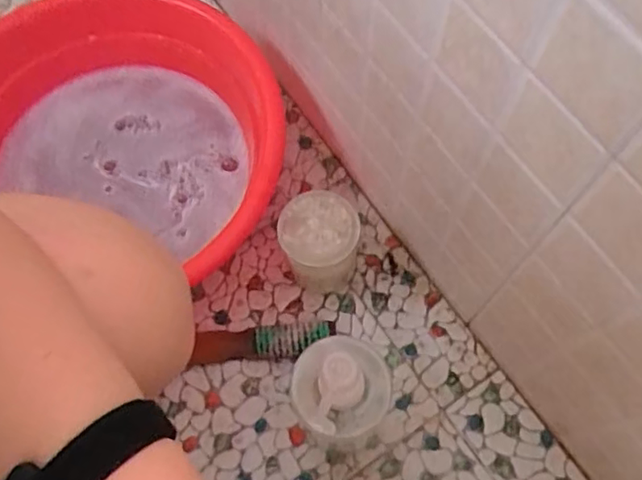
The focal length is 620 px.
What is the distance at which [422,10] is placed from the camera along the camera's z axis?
44.7cm

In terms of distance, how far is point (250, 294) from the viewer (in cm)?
76.3

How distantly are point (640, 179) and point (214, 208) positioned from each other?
54.5 cm

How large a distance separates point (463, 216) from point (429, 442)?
27.0cm

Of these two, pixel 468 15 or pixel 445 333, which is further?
pixel 445 333

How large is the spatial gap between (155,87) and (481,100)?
521 millimetres

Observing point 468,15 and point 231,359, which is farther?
point 231,359

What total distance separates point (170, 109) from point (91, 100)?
0.106 meters

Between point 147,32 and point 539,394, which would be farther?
point 147,32

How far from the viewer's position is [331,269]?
682mm

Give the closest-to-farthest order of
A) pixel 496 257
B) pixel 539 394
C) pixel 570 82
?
pixel 570 82, pixel 496 257, pixel 539 394

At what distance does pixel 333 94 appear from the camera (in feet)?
2.313

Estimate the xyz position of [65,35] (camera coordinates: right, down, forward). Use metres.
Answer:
(-0.334, -0.268, 0.818)

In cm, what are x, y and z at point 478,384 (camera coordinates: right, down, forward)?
(17.8, 16.3, 70.5)

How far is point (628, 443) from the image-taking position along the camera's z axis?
20.96 inches

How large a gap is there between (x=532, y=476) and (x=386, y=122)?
0.404 metres

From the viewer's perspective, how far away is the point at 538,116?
1.291ft

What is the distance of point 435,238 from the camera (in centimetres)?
67.3

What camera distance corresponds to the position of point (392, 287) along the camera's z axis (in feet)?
2.475

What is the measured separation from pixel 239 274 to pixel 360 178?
19.1 centimetres

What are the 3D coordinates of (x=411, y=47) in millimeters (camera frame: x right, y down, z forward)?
(71, -151, 490)

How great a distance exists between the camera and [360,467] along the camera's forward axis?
675mm

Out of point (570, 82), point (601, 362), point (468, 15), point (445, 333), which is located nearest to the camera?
point (570, 82)
